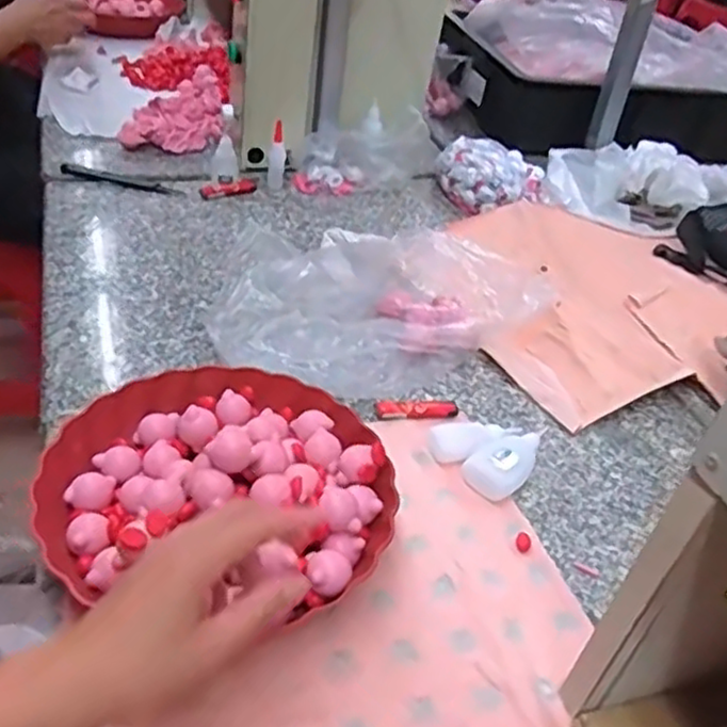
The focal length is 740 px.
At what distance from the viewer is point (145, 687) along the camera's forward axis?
34.5cm

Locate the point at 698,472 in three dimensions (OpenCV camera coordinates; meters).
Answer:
(0.154, 0.050, 0.339)

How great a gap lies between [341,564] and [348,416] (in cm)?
14.4

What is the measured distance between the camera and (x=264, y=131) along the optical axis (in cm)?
97.4

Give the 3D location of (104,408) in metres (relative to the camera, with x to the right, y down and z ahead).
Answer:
(-0.197, 0.035, 0.562)

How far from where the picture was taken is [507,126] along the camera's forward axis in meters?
1.29

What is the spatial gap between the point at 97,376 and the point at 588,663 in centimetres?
45.8

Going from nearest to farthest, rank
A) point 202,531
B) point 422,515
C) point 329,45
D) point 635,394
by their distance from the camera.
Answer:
1. point 202,531
2. point 422,515
3. point 635,394
4. point 329,45

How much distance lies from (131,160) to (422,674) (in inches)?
30.59

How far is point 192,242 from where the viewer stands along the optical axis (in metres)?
0.85

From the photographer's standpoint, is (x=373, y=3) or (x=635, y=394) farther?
(x=373, y=3)

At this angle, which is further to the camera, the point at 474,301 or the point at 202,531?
the point at 474,301

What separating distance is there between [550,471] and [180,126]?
2.350 feet

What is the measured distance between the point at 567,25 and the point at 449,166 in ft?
1.20

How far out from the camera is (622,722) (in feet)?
1.47

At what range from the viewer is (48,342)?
67.8 centimetres

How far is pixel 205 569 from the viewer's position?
1.179ft

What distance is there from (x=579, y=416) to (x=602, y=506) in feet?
0.34

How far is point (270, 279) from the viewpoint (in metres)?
0.78

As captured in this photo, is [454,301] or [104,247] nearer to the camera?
[454,301]

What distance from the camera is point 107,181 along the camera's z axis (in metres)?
0.95

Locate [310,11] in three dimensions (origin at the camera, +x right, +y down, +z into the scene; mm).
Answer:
(-65, -435, 909)

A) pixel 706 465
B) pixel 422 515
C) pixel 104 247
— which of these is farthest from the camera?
pixel 104 247
